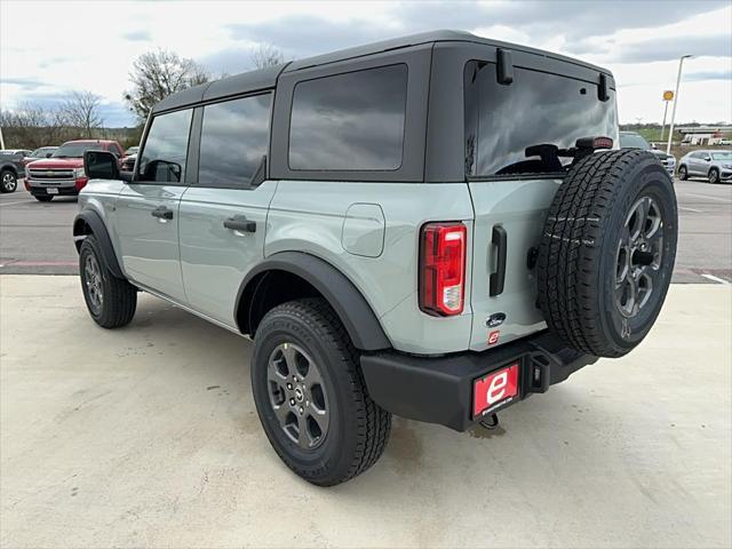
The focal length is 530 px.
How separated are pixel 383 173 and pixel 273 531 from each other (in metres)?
1.52

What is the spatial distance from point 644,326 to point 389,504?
1.36 meters

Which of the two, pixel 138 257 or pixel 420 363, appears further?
pixel 138 257

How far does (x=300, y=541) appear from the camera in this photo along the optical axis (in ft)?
7.00

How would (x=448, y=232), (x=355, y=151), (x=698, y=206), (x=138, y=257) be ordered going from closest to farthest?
(x=448, y=232), (x=355, y=151), (x=138, y=257), (x=698, y=206)

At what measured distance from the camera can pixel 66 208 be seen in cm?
1372

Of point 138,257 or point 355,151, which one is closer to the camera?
point 355,151

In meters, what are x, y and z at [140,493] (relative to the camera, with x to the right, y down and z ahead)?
(-1.02, 0.99, 2.41)

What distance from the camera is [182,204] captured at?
3145 mm

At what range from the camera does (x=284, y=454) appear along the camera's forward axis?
2.54m

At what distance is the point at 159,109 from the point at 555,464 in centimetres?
332

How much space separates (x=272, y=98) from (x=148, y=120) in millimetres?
1562

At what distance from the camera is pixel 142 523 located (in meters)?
2.23

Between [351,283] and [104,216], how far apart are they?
112 inches

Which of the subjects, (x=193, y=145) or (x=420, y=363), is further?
(x=193, y=145)

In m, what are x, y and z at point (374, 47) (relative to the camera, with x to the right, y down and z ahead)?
(0.04, -0.93, 2.17)

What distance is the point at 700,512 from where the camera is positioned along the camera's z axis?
228cm

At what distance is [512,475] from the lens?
2.56 m

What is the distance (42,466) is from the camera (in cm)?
262

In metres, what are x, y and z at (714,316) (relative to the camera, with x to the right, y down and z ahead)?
(3.12, 0.37, 4.77)

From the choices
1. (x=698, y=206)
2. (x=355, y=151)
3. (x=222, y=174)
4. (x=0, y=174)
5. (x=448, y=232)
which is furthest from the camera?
(x=0, y=174)

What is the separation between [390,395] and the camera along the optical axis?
2037 millimetres

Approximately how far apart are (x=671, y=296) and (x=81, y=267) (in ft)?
18.4
